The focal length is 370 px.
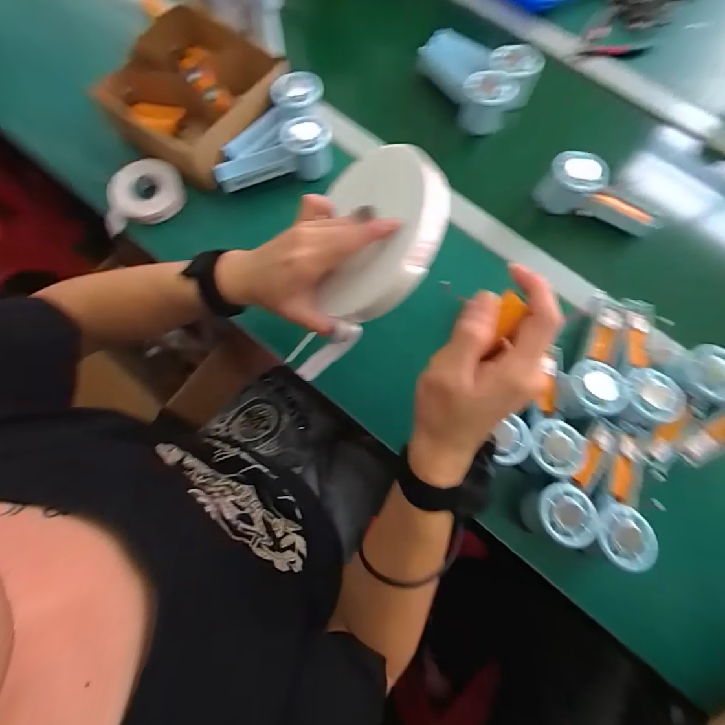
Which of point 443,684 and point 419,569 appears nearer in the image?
point 419,569

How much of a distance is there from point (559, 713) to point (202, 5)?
1.127 m

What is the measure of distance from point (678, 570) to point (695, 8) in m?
0.878

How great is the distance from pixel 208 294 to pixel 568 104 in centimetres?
80.5

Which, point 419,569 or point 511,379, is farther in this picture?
point 419,569

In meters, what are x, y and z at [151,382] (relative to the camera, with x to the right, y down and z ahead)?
(-0.549, 0.051, 0.972)

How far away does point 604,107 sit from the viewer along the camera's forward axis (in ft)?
2.350

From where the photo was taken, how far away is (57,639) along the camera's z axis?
0.154m

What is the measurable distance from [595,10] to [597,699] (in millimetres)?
1093

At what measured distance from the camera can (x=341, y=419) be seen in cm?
56.9

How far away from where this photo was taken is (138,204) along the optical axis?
0.510 m

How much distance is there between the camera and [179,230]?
1.780 feet

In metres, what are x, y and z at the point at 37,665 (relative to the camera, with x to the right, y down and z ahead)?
(-0.127, 0.119, 0.146)

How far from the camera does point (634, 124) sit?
2.358 ft

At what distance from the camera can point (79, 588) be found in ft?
0.558

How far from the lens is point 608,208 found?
1.617 ft

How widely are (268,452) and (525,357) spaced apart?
38.2 centimetres

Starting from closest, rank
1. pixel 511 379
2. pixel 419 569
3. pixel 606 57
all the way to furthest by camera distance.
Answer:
pixel 511 379 < pixel 419 569 < pixel 606 57

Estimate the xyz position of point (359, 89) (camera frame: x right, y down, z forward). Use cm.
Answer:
(-0.7, -65.3, 89.6)

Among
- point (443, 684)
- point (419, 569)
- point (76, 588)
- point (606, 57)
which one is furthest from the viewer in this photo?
point (443, 684)

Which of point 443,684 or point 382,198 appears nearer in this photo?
point 382,198

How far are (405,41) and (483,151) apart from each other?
0.925 feet

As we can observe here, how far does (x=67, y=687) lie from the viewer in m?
0.148
